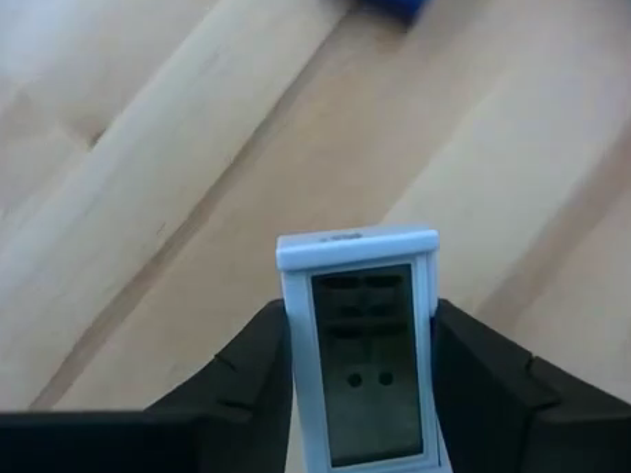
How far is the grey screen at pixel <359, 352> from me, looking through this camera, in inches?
3.6 inches
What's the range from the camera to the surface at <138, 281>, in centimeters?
14.4 centimeters
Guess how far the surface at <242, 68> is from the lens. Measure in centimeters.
14.7 centimeters
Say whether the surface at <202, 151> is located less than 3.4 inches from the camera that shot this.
No
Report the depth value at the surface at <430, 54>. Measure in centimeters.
15.0 centimeters
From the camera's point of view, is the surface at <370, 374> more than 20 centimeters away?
No
